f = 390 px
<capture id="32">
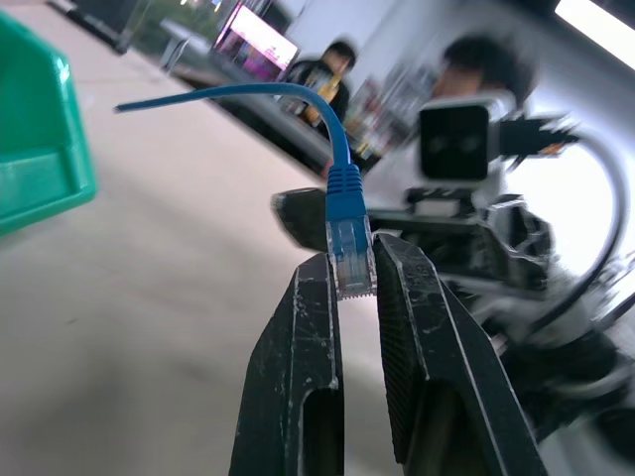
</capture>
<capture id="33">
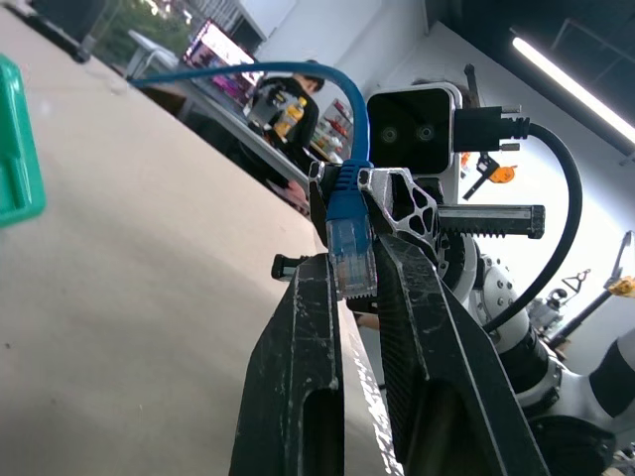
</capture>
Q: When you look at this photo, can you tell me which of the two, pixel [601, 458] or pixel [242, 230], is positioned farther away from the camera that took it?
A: pixel [242, 230]
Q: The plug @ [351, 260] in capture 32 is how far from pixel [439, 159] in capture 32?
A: 12.3 centimetres
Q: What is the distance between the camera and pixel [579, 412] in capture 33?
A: 28.8 centimetres
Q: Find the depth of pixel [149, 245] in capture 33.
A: 26.7 centimetres
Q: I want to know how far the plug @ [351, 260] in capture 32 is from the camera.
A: 9.6 centimetres
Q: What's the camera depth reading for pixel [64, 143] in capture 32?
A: 14.6 centimetres
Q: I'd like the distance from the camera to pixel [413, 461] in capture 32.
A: 6.6 centimetres
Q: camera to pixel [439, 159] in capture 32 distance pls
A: 19.7 centimetres
